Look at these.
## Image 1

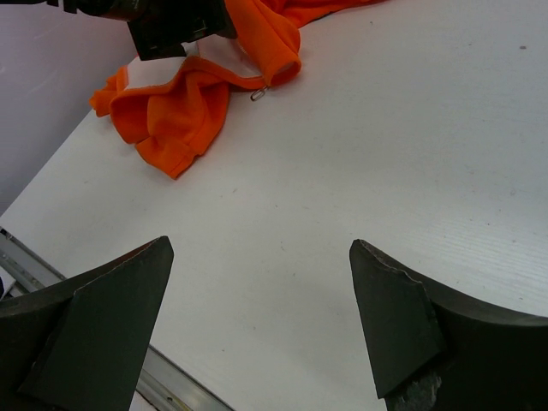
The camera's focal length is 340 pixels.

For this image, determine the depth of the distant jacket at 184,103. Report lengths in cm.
around 47.2 centimeters
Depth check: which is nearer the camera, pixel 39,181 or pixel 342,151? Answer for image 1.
pixel 342,151
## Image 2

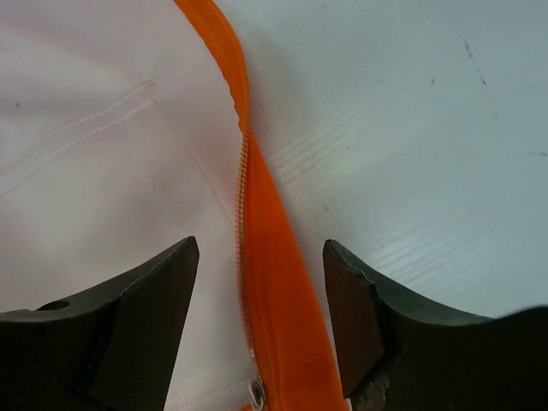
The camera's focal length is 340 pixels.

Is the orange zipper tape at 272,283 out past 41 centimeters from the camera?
no
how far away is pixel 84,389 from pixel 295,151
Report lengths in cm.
around 15.1 centimeters
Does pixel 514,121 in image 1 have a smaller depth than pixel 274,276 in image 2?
no
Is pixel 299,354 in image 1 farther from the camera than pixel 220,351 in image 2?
yes
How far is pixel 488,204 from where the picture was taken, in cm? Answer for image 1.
around 30.7 centimeters
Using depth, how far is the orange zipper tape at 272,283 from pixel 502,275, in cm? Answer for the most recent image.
around 12.5 centimeters
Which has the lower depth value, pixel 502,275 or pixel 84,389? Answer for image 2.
pixel 84,389
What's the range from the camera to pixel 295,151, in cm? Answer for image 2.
around 19.1 centimeters
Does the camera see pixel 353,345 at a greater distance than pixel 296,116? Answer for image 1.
no
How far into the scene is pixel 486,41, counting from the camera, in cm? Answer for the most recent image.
around 17.5 centimeters
